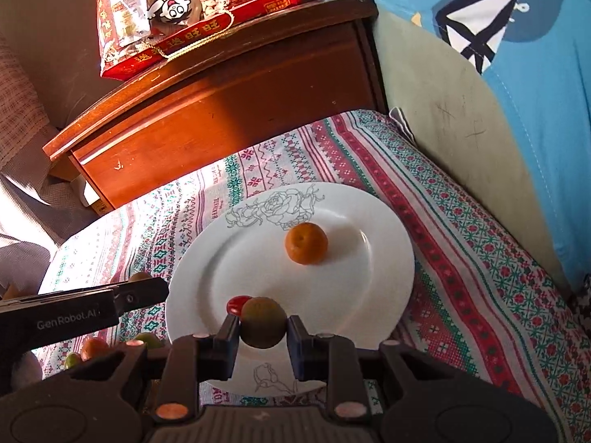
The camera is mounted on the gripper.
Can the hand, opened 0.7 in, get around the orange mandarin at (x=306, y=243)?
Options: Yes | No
No
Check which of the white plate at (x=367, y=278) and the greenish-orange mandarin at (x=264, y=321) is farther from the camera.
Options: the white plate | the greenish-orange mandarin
the white plate
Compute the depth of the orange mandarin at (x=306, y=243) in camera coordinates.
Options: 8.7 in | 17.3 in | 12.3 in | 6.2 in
8.7 in
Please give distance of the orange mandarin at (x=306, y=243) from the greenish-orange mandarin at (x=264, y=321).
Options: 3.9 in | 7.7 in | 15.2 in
3.9 in
